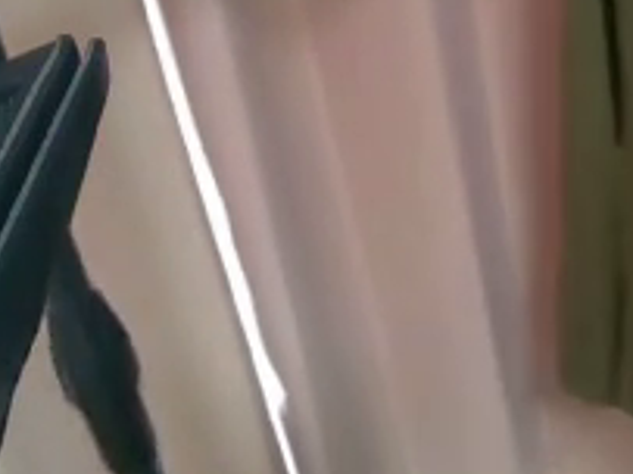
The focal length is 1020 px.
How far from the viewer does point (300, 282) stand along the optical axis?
2.722ft

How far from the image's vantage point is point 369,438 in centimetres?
95.8

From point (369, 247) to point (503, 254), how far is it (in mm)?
132

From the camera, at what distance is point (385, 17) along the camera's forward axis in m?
0.73

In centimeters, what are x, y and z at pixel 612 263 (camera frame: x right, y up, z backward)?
(21.0, -1.7, -70.0)

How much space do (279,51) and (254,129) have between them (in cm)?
6.1

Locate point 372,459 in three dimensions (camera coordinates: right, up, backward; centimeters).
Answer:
(5.6, -20.5, -97.5)

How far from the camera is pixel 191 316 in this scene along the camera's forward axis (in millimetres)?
806

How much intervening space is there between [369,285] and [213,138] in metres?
0.21

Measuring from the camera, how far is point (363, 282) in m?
0.86

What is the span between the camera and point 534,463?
1.07 m

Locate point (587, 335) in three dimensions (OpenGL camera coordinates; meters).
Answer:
(0.202, -0.071, -0.743)

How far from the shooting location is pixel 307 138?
0.77 metres

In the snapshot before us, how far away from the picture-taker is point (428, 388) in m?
0.95

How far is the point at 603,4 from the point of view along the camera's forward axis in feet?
1.98
